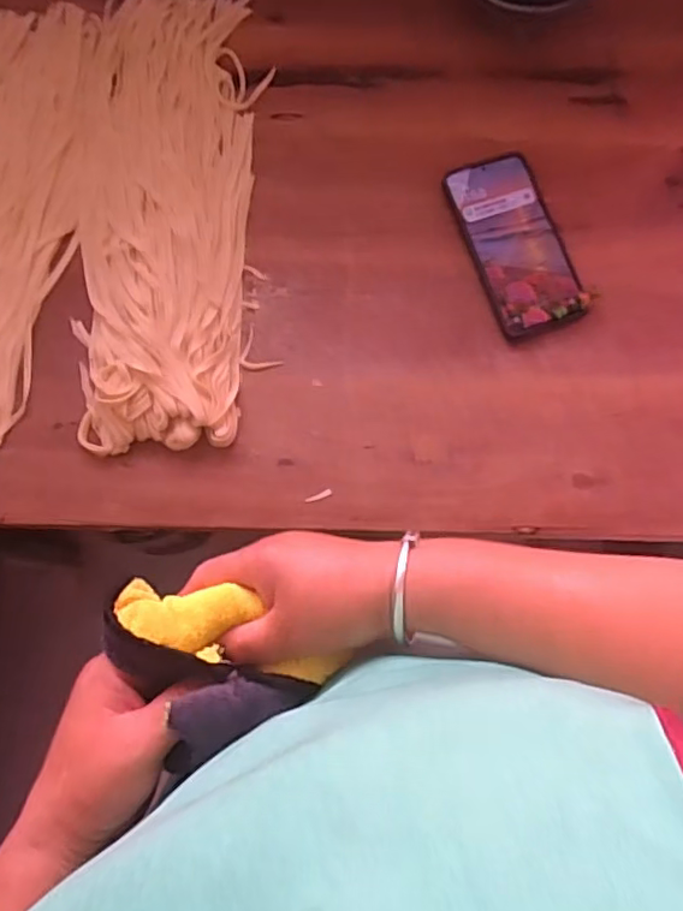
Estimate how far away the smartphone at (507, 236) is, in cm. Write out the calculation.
Edges: (483, 161), (550, 329)
Actual size parallel to the image plane ~ 15.8 cm
Apparent size = sqrt((550 - 483)**2 + (329 - 161)**2) = 181 px
Focal length ~ 680 px
Distance from the camera = focal length * actual size / apparent size = 680 * 15.8 / 181 = 59.4 cm
